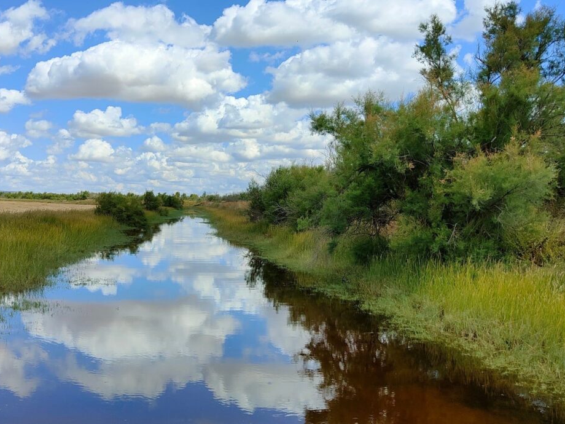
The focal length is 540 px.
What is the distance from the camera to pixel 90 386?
21.5ft

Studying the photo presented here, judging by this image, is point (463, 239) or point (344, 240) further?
point (344, 240)

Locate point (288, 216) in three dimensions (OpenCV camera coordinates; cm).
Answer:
(24, 23, 2627)

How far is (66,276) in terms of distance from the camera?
1549cm

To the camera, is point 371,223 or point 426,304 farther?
point 371,223

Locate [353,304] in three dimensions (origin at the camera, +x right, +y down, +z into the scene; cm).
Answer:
(158, 210, 1238)

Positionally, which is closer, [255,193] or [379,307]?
[379,307]

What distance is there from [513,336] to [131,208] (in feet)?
127

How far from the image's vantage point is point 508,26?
29.0 meters

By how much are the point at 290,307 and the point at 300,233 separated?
10.8 m

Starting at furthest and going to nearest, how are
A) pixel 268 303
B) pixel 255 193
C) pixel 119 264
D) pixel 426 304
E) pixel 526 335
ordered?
pixel 255 193 → pixel 119 264 → pixel 268 303 → pixel 426 304 → pixel 526 335

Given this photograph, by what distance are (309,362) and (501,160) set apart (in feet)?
22.0

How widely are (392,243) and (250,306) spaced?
12.2ft

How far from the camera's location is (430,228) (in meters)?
12.5

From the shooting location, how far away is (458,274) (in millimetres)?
10721

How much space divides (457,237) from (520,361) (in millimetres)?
4657

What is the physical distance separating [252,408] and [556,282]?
600 cm

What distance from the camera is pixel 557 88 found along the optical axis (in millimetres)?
14504

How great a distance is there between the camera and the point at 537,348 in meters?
7.84

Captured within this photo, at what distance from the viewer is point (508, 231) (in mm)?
11964

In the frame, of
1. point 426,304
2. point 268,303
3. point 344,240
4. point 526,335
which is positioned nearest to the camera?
point 526,335

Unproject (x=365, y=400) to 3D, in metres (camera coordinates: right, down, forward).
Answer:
(0.97, 2.23, 6.47)

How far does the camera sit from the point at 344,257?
52.8 feet
